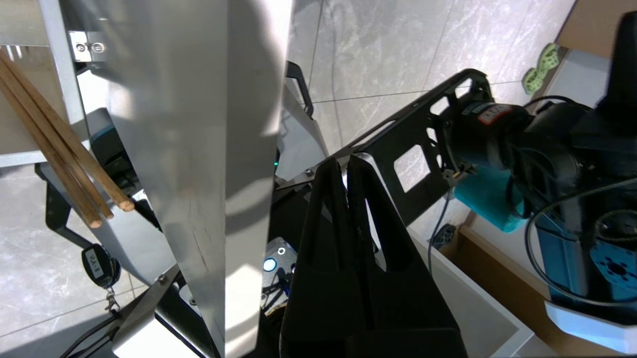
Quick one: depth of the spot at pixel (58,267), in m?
0.925m.
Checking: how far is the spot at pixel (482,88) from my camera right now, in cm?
43.3cm.
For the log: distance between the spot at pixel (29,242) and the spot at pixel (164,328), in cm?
76.2cm.
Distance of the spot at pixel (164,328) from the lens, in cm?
35.7cm.
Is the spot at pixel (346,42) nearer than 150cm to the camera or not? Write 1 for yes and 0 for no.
1
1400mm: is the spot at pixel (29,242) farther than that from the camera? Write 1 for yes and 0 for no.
0
